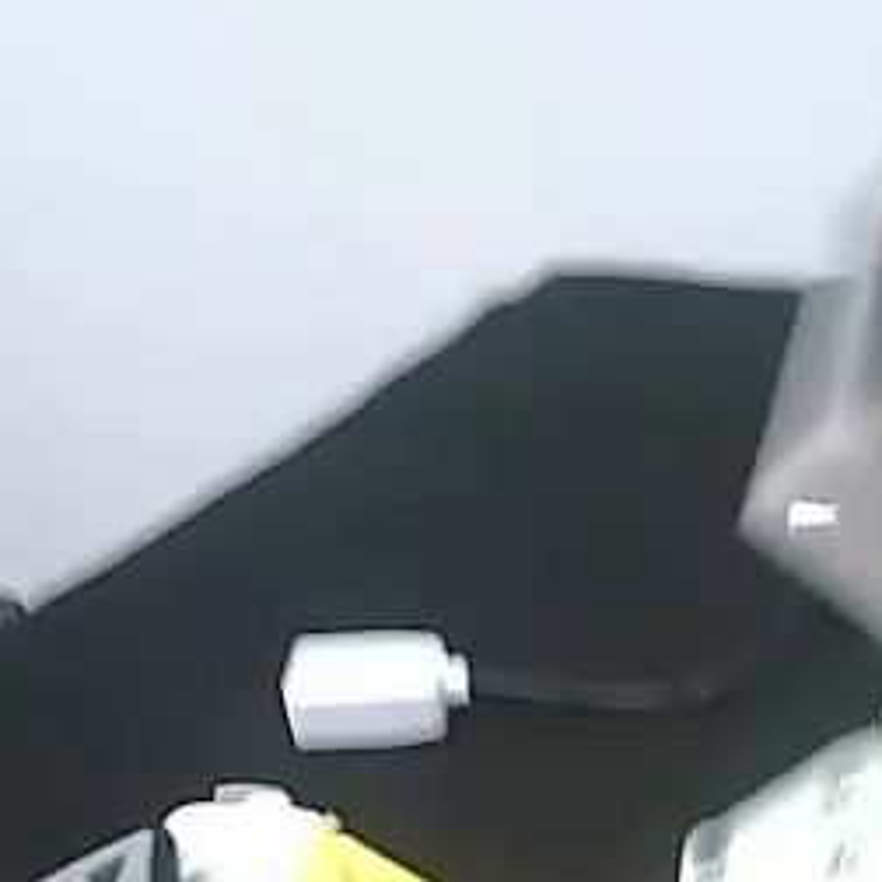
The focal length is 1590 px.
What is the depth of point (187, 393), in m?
1.125
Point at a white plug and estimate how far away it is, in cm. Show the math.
Position in the image: (365, 691)
Endpoints: (285, 693), (467, 685)
Span in pixels = √((467 - 285)² + (693 - 685)²) = 182 px
True span ≈ 5.6 cm
Depth = focal length × true span / span in pixels = 1590 × 5.6 / 182 = 48.9 cm
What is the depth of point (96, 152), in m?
1.059
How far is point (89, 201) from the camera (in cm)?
108.9
